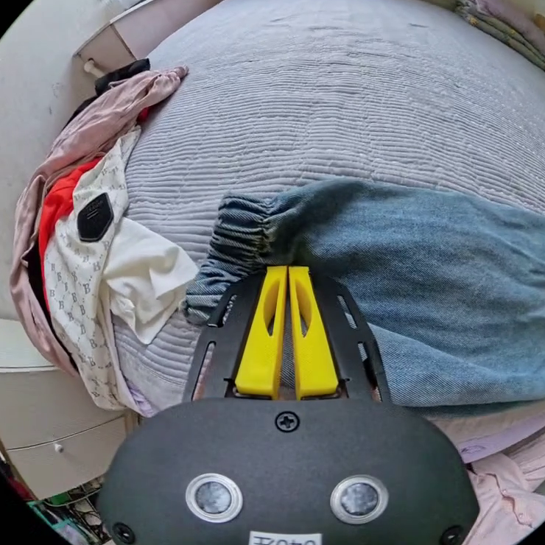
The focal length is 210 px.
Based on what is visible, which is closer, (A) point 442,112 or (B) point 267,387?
(B) point 267,387

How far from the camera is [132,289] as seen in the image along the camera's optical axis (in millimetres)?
195

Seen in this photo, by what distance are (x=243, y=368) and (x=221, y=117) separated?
0.327m

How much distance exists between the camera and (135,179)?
0.842 ft

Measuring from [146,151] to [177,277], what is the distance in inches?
9.73

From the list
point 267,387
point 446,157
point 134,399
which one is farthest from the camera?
point 134,399

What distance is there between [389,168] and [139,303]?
30.1cm

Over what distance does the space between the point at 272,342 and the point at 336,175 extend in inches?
7.01

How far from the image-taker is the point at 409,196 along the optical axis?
16.2 centimetres

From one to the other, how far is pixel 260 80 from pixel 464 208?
1.176 ft

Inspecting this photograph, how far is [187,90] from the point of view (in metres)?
0.296

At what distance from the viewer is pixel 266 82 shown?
0.253m

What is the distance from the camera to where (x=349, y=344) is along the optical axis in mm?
74

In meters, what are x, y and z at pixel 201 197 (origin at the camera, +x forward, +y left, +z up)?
(0.219, 0.082, 0.084)

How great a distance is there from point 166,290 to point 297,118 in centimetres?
25.2

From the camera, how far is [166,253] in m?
0.187

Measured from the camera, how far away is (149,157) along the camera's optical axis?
265 millimetres

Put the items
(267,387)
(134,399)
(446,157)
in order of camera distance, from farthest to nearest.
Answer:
1. (134,399)
2. (446,157)
3. (267,387)

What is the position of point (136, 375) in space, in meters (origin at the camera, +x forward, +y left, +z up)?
(0.207, 0.167, -0.126)

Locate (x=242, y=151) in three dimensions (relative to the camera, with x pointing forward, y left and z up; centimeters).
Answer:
(22.4, 3.9, 14.5)

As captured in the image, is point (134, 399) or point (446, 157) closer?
point (446, 157)

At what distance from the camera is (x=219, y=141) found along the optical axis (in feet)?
0.785

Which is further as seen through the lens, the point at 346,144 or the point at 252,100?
the point at 252,100
